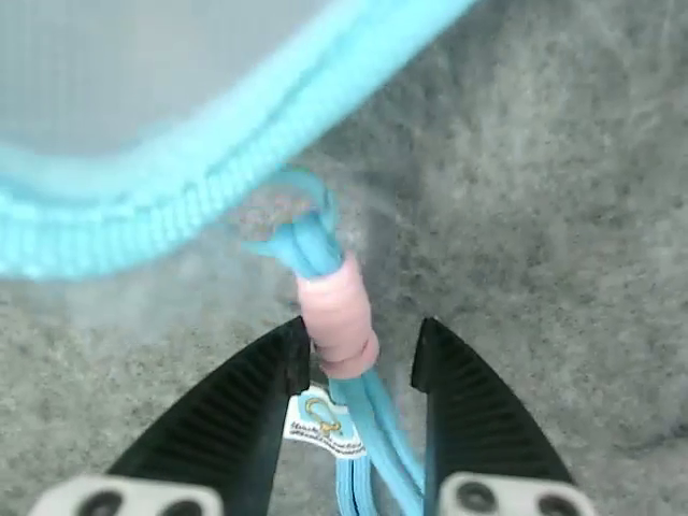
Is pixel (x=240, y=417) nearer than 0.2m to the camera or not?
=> Yes.
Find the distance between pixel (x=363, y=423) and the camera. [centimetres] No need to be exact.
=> Approximately 14cm.
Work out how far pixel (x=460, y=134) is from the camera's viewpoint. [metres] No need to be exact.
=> Approximately 0.13m.
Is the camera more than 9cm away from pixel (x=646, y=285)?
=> Yes.
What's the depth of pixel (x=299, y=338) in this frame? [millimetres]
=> Around 122mm.
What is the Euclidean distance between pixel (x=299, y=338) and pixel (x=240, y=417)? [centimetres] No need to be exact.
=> I'd say 3cm.
